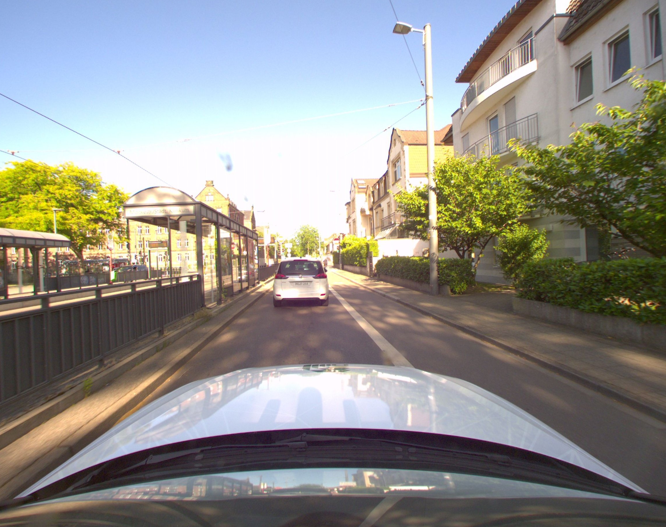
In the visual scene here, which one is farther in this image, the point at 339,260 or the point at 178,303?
the point at 339,260

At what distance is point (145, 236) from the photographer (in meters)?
72.2

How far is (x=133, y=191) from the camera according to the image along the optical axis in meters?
6.40

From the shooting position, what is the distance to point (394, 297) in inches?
412

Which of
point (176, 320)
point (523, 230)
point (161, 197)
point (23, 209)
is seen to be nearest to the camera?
point (176, 320)

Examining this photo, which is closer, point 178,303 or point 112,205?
point 178,303

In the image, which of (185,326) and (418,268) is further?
(418,268)

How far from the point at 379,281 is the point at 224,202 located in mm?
66445

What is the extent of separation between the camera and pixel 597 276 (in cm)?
503

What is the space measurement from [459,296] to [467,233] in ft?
7.90

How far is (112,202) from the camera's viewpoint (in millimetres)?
31544

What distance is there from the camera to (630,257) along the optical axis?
485 cm

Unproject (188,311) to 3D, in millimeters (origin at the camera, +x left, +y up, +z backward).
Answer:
(3108, -1020, -5944)

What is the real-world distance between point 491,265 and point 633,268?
409 inches

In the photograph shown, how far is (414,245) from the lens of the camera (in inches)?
856

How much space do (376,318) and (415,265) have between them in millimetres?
5732

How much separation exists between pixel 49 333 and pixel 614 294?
746cm

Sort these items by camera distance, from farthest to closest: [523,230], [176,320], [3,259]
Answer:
[3,259] → [523,230] → [176,320]

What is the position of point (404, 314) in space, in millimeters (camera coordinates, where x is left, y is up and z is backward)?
(-1917, -1347, -7685)

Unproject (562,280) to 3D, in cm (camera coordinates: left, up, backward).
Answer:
(-460, -33, -585)

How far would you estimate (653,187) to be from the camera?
16.1 ft

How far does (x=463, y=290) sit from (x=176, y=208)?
388 inches

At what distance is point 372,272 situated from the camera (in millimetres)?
20704
